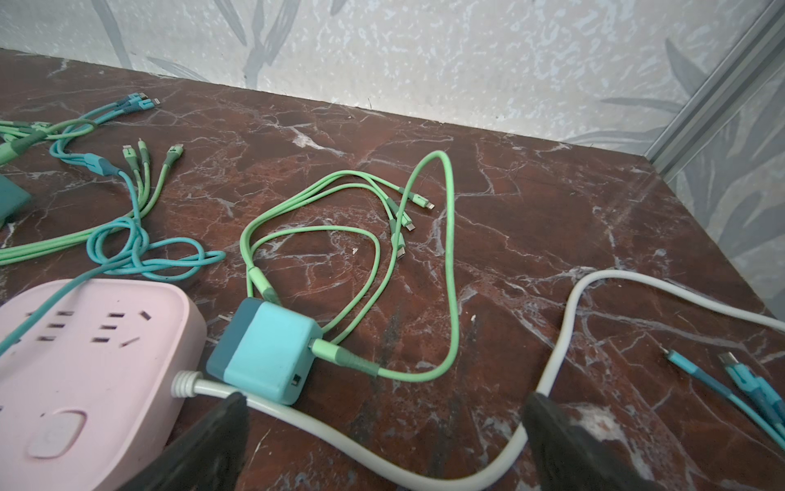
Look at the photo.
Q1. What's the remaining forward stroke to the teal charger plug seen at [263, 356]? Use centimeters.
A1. 4.1 cm

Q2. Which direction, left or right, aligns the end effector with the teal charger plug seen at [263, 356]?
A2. Left

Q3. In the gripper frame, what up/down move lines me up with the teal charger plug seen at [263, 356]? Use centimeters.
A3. Down by 2.2 cm

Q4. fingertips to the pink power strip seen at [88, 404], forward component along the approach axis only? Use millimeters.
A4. 18 mm

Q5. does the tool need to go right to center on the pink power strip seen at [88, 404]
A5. No

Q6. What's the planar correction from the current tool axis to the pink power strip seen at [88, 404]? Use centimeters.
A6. Left by 12.7 cm, down by 2.5 cm

